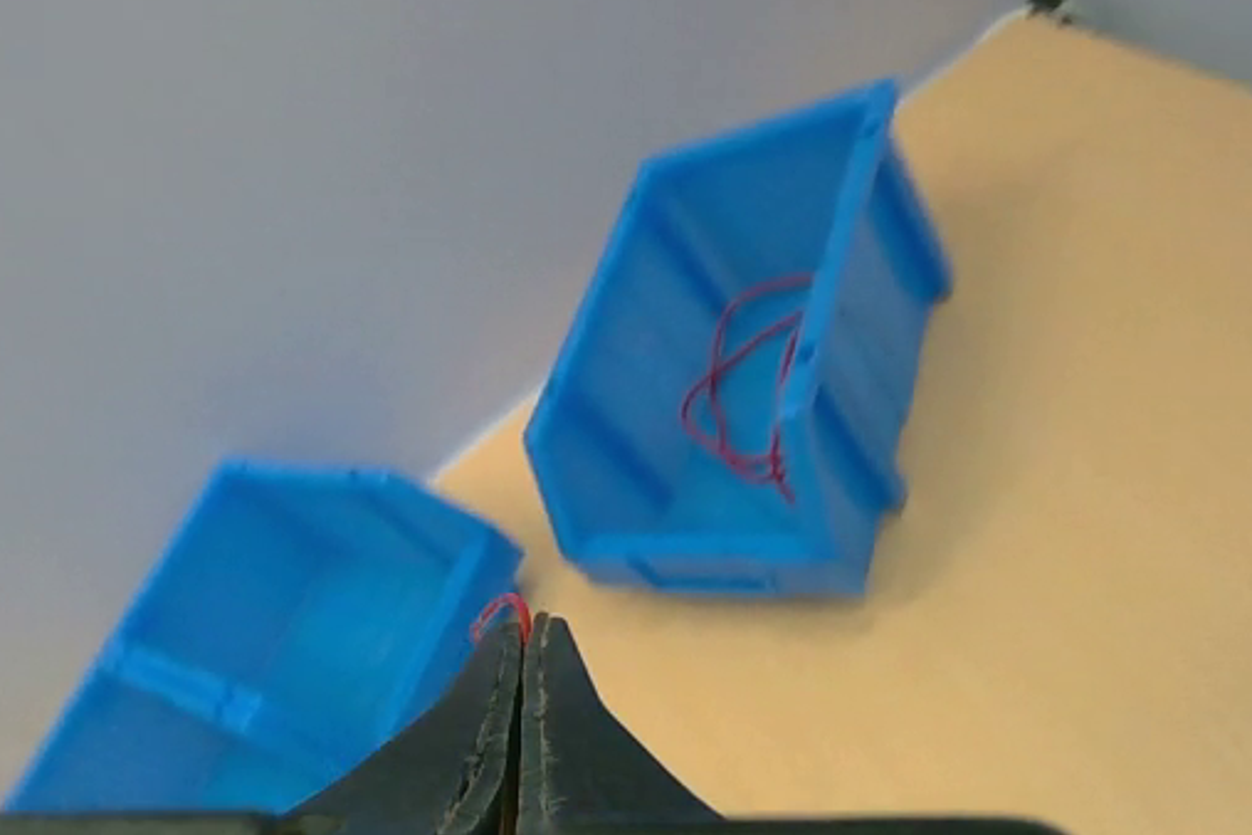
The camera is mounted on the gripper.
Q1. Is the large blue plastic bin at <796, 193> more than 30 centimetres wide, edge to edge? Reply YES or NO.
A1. NO.

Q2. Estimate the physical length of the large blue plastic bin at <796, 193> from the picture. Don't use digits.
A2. Twenty-five centimetres.

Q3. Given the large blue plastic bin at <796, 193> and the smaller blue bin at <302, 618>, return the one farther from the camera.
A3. The smaller blue bin.

